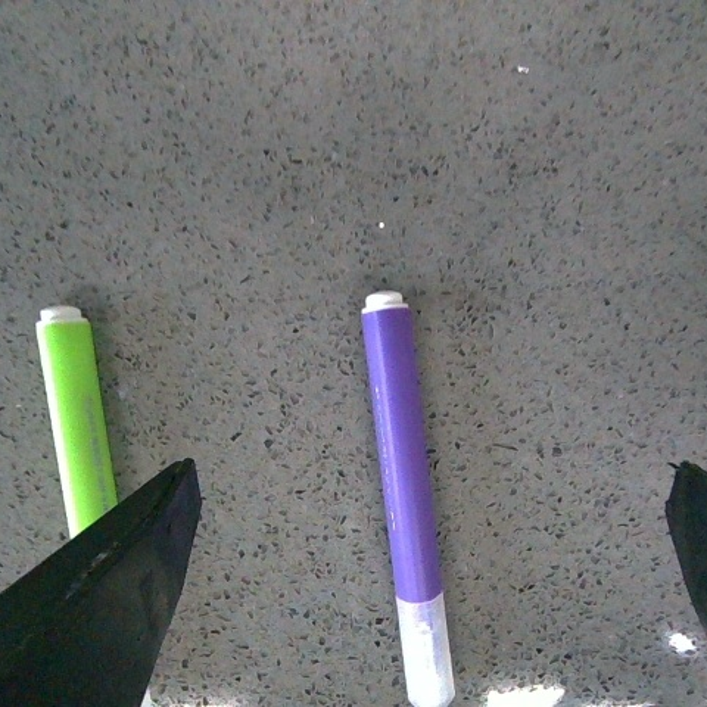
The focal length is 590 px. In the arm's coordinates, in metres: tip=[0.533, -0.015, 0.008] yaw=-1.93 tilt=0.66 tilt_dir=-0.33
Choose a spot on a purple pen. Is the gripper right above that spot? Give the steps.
Purple pen: pixel (386, 315)
Going straight down, the gripper lands at: (405, 466)
Offset right in the image ≈ -0.007 m
Offset up in the image ≈ 0.045 m
Image right, in the arm's axes = (cos(yaw), sin(yaw)) = (cos(-1.93), sin(-1.93)) = (-0.352, -0.936)
Image up, in the arm's axes = (-sin(yaw), cos(yaw)) = (0.936, -0.352)
Move = offset right × image right + offset up × image up = -0.007 × (-0.352, -0.936) + 0.045 × (0.936, -0.352) = (0.045, -0.009) m
Goal = tip + move = (0.533, -0.015) + (0.045, -0.009) = (0.578, -0.024) m
Length of the move = √(0.045² + (-0.009)²) = 0.046 m
Lined up (within 0.02 m)? 0.046 ≥ 0.02, so no
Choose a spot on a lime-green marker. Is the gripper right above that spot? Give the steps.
Lime-green marker: pixel (67, 339)
Going straight down, the gripper lands at: (405, 466)
Offset right in the image ≈ -0.105 m
Offset up in the image ≈ 0.037 m
Image right, in the arm's axes = (cos(yaw), sin(yaw)) = (cos(-1.93), sin(-1.93)) = (-0.352, -0.936)
Image up, in the arm's axes = (-sin(yaw), cos(yaw)) = (0.936, -0.352)
Move = offset right × image right + offset up × image up = -0.105 × (-0.352, -0.936) + 0.037 × (0.936, -0.352) = (0.072, 0.085) m
Goal = tip + move = (0.533, -0.015) + (0.072, 0.085) = (0.605, 0.070) m
Length of the move = √(0.072² + 0.085²) = 0.111 m
Lined up (within 0.02 m)? 0.111 ≥ 0.02, so no
